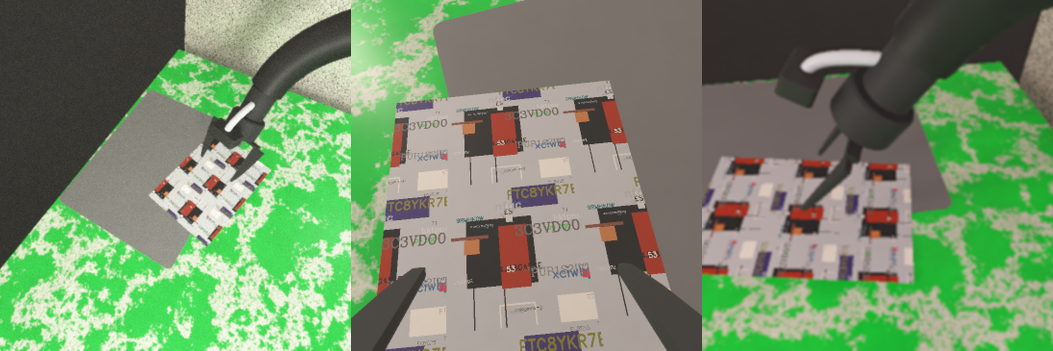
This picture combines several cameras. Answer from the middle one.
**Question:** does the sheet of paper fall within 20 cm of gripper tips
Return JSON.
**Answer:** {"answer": true}

